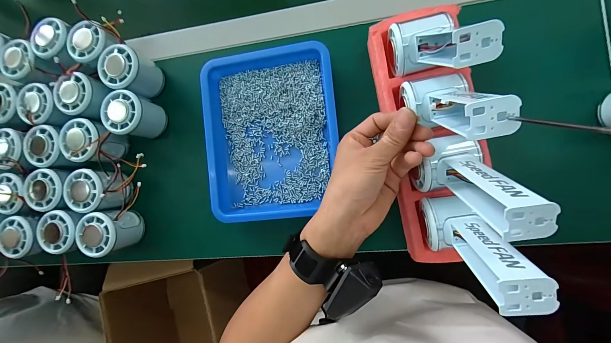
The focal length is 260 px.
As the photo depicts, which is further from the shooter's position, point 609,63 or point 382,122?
point 609,63

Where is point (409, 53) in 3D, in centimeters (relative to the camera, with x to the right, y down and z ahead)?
(10.8, -12.3, 27.2)

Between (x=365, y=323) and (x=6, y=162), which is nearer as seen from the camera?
(x=365, y=323)

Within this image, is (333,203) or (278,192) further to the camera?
(278,192)

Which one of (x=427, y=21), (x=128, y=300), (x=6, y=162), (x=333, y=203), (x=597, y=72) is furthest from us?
(x=128, y=300)

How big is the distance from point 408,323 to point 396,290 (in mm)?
54

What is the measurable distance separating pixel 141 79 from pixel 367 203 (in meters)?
0.33

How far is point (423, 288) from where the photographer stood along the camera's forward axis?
34.6cm

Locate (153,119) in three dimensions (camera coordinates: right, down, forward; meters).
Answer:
(-0.207, -0.070, 0.358)

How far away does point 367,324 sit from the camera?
0.29 meters

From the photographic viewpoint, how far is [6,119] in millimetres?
370

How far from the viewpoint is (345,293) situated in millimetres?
251

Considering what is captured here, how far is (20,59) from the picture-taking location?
35.1cm

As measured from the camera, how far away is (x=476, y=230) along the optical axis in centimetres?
22.8

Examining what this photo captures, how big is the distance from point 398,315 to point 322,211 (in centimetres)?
16.5

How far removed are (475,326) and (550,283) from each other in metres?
0.15

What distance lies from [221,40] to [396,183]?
434mm

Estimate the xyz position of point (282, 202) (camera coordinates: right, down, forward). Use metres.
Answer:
(-0.031, 0.041, 0.352)

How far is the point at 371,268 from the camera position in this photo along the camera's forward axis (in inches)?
9.76

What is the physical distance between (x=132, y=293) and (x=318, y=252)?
50.2 cm

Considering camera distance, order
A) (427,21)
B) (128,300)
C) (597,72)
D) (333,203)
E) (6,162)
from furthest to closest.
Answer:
(128,300) > (6,162) > (597,72) > (427,21) > (333,203)

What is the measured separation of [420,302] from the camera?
0.32 m

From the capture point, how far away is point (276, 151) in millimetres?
356
